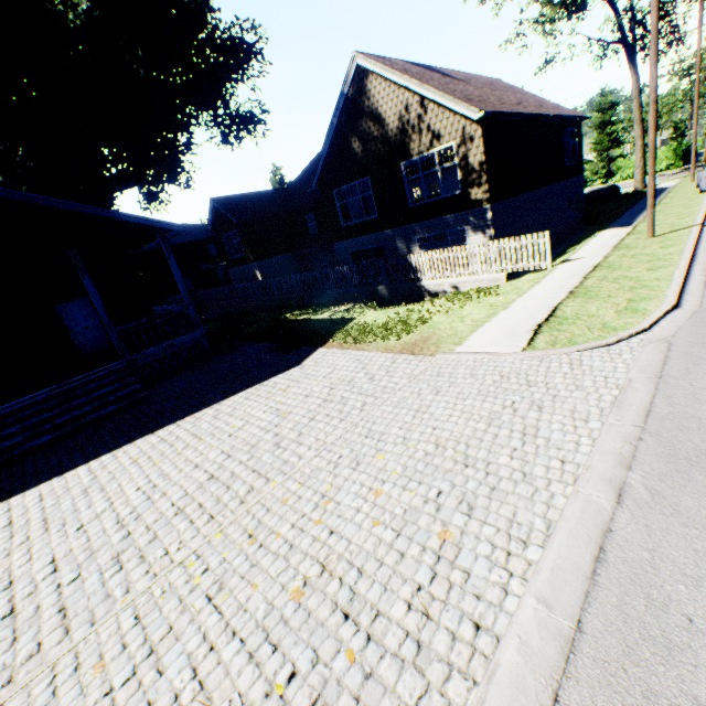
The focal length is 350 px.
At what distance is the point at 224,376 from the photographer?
10391mm

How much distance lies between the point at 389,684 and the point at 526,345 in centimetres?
595

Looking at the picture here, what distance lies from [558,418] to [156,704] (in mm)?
5039

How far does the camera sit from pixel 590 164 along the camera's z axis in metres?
44.3

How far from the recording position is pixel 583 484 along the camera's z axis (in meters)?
3.63

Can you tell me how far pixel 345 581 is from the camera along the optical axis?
128 inches

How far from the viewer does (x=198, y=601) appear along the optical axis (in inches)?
138

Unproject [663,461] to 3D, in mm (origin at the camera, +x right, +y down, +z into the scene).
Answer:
(3206, 1122, 3645)

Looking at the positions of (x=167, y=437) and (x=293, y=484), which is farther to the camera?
(x=167, y=437)

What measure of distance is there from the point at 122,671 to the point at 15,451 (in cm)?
812

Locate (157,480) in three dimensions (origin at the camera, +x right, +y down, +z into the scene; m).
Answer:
(-3.28, 2.14, 5.92)

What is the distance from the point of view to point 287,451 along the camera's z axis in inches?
225

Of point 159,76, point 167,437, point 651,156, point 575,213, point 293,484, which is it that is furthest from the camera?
point 159,76

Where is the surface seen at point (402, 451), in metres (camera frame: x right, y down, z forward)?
(0.68, 1.36, 4.87)

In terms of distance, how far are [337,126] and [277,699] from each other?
21703 millimetres

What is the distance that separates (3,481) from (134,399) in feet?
10.1

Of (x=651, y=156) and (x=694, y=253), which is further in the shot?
(x=651, y=156)

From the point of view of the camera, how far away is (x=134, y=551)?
4465 millimetres

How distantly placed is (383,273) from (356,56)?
9650 mm

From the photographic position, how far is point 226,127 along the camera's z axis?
31.4 metres

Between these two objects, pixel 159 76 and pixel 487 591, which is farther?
pixel 159 76

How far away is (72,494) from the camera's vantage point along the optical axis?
6.20 m

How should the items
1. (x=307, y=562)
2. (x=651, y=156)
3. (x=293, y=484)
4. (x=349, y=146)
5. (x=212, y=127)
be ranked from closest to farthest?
(x=307, y=562) → (x=293, y=484) → (x=651, y=156) → (x=349, y=146) → (x=212, y=127)
